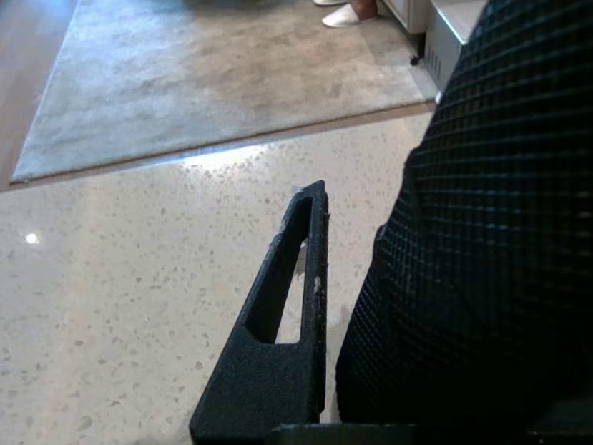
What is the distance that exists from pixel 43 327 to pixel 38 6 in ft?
10.283

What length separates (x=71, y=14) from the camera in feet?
8.682

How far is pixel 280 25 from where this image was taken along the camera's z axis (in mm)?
2290

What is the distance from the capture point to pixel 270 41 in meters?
2.196

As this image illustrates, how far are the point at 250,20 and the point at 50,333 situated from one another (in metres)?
2.390

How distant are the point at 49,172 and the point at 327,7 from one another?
154.9 centimetres

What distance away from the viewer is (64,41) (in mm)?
2413

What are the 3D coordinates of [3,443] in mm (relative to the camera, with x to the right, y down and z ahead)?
(-126, 96, 213)

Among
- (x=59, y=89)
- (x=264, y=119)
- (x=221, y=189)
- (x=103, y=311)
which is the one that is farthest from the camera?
(x=59, y=89)

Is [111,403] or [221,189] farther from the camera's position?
[221,189]

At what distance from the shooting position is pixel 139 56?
2.225m

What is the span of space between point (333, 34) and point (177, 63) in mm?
727

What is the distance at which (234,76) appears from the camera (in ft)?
6.583

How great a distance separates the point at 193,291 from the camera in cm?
24.9

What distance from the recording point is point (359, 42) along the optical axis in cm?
209.7

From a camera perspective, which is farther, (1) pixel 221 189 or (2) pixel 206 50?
(2) pixel 206 50

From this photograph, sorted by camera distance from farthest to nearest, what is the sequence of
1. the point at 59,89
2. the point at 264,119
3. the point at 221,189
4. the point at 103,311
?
the point at 59,89 → the point at 264,119 → the point at 221,189 → the point at 103,311

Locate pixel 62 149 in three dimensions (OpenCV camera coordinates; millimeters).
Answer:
(-856, -271, 1789)

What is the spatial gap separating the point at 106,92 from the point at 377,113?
3.792ft

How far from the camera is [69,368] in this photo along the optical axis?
0.229 meters

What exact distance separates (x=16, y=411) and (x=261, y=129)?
157.1 cm

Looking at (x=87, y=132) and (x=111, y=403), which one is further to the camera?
(x=87, y=132)

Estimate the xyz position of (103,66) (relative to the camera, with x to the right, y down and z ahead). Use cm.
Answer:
(-87.4, -71.0, 219.5)
